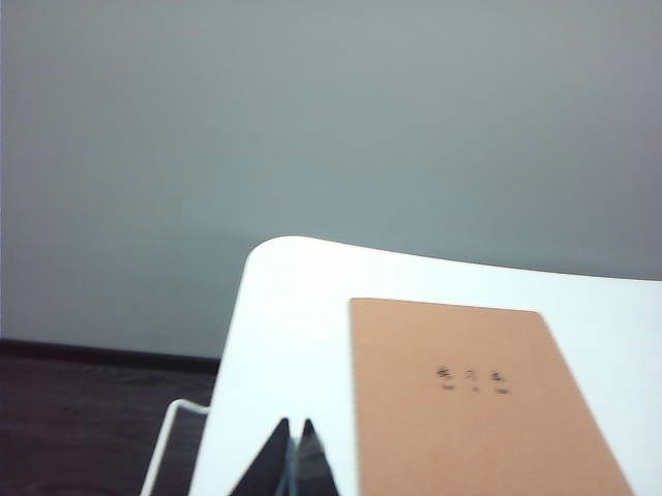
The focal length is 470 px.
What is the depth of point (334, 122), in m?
0.77
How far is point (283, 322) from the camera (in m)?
0.40
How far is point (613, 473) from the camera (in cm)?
31.5
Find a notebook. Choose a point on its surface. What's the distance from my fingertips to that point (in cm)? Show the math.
Where the fingertips would meet: at (293, 437), depth ≈ 9.5 cm
Notebook: at (472, 407), depth ≈ 34.4 cm
Ahead = object depth - fingertip depth = 34.4 - 9.5 = 24.9 cm
Right of the fingertips ≈ 10.6 cm
Down from the fingertips ≈ 7.8 cm
Distance = sqrt(ahead^2 + right^2 + down^2) = sqrt(24.9^2 + 10.6^2 + 7.8^2) = 28.2 cm
